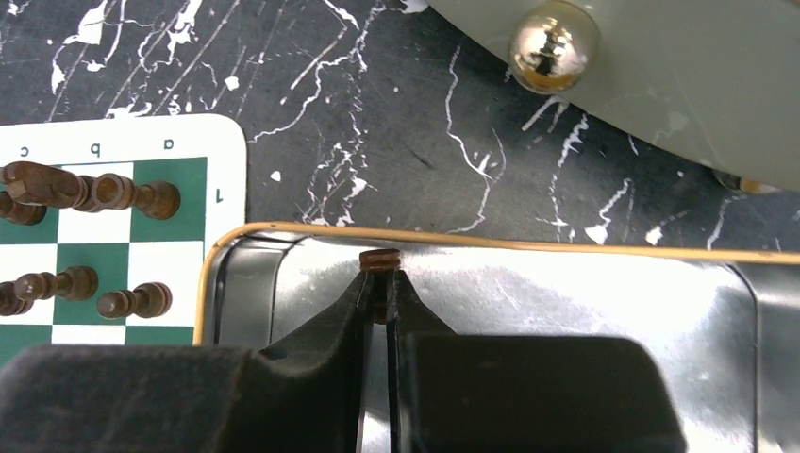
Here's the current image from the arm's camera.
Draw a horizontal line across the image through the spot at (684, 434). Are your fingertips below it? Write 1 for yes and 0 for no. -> 0
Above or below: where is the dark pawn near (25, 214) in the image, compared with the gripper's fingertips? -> above
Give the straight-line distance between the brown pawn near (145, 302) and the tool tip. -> 10.0 cm
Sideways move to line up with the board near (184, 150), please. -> 8.8 cm to the left
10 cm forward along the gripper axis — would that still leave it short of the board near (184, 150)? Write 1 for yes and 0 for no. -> 0
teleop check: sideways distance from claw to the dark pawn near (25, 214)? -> 16.1 cm to the left
